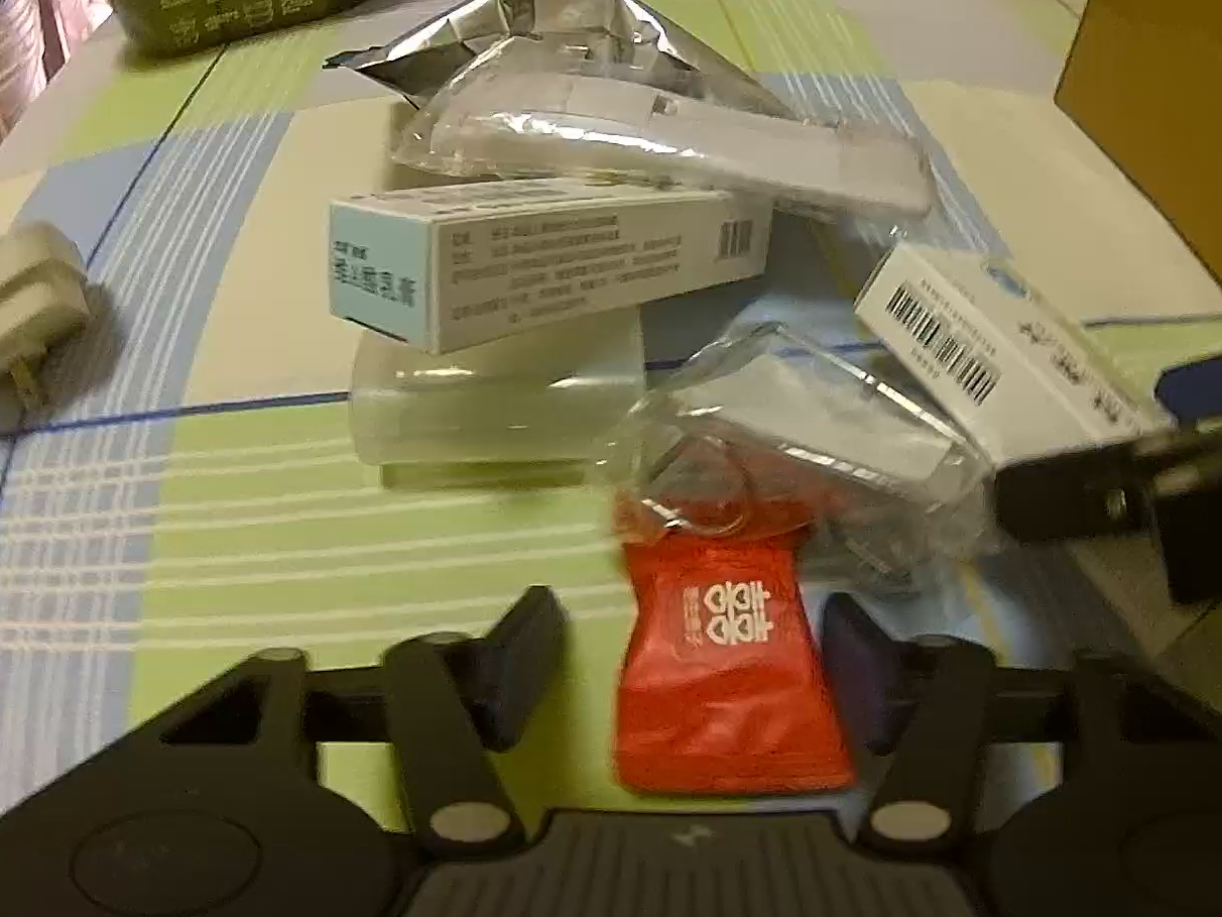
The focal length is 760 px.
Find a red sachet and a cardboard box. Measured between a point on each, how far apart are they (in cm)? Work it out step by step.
Red sachet: pixel (721, 689), depth ≈ 13.8 cm
Cardboard box: pixel (442, 270), depth ≈ 12.9 cm
Gap in the image plane ≈ 9.3 cm
Depth gap = 13.8 - 12.9 = 0.9 cm
Distance = √(gap in the image plane² + depth gap²) = √(9.3² + 0.9²) = 9.3 cm
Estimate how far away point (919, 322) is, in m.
0.18
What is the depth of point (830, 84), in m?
0.33
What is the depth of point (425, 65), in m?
0.21
